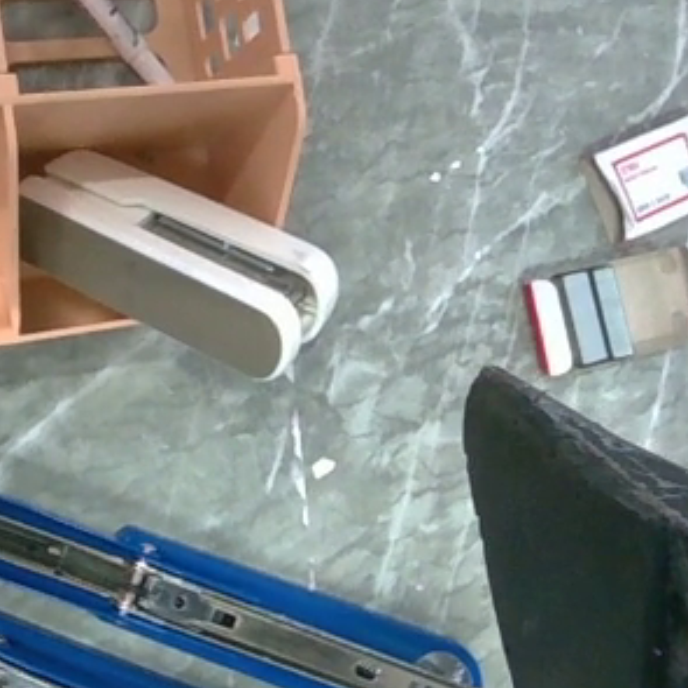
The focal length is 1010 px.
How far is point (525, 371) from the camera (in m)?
0.402
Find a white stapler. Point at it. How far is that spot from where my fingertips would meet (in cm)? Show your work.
Where the fingertips would meet: pixel (175, 381), depth ≈ 14.9 cm
White stapler: pixel (222, 281), depth ≈ 28.6 cm
Forward = object depth − fingertip depth = 28.6 − 14.9 = 13.7 cm
Right of the fingertips ≈ 0.8 cm
Down from the fingertips ≈ -1.2 cm
Straight-line distance = √(forward² + right² + down²) = √(13.7² + 0.8² + (-1.2)²) = 13.8 cm
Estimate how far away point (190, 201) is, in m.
0.317
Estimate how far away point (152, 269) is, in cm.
29.4
